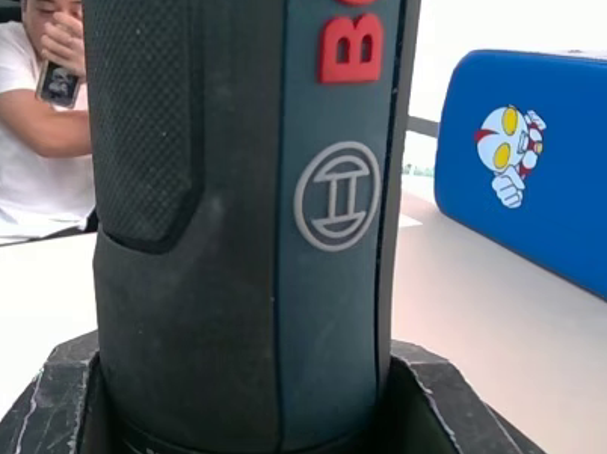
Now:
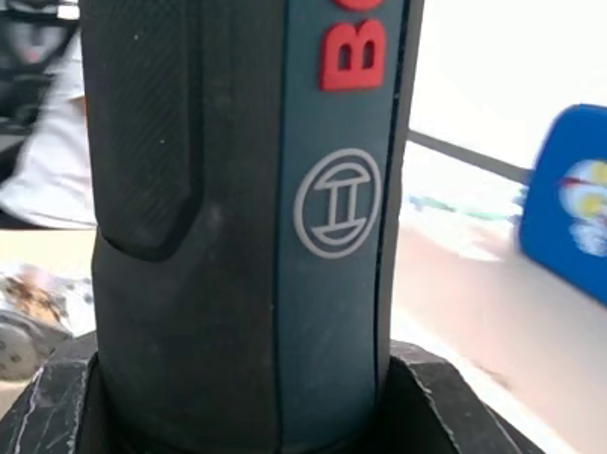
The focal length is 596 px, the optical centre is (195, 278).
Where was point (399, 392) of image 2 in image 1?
on the gripper
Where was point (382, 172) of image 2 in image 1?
on the gripper
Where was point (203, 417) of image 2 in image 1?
on the gripper
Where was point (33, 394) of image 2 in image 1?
on the gripper
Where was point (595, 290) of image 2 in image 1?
[515, 243]
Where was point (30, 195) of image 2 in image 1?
out of view
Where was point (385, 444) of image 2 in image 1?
on the gripper
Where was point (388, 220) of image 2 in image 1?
on the gripper
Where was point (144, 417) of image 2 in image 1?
on the gripper
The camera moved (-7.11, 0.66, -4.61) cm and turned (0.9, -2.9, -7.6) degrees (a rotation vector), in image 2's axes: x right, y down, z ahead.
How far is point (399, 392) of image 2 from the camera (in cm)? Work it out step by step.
Same point in image 1: it moves with the camera, so can't triangulate
Estimated depth ≈ 7.3 cm
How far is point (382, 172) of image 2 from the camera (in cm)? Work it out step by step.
Same point in image 1: it moves with the camera, so can't triangulate
Estimated depth ≈ 6.0 cm
